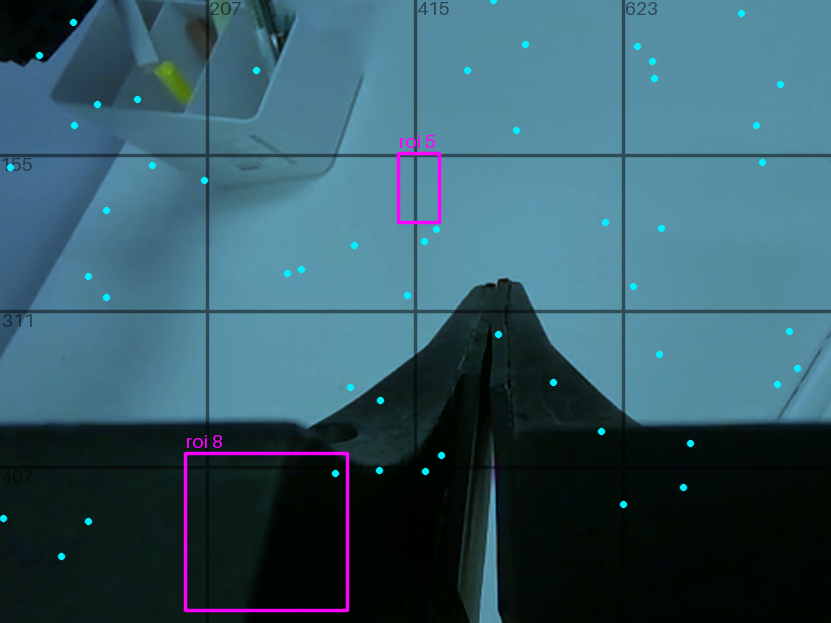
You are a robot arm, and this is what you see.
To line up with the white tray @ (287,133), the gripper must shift left.
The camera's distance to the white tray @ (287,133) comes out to 0.47 m.
